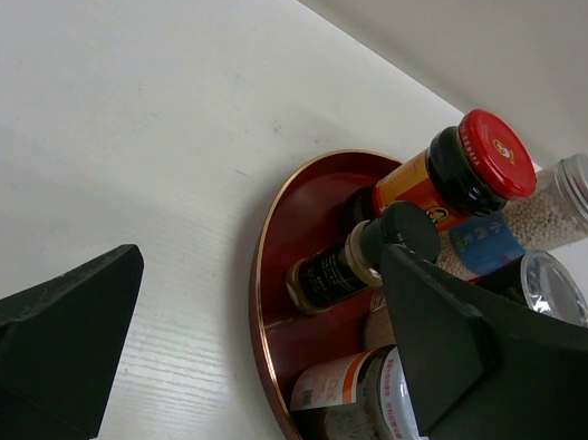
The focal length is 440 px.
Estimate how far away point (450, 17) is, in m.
0.525
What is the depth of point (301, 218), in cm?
34.5
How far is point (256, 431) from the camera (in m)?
0.255
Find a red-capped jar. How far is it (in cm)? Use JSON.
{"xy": [475, 167], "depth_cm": 26.5}
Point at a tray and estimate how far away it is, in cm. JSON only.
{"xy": [289, 340], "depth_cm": 29.0}
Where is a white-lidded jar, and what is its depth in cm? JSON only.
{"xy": [575, 205], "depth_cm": 29.8}
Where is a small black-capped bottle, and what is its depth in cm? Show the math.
Pixel: (341, 270)
Edge pixels: (350, 234), (373, 286)
Apparent size = sqrt((373 - 350)**2 + (286 - 234)**2) = 57 px
Real size ~ 3.3 cm
Depth = focal length * real size / apparent size = 440 * 3.3 / 57 = 25.5 cm
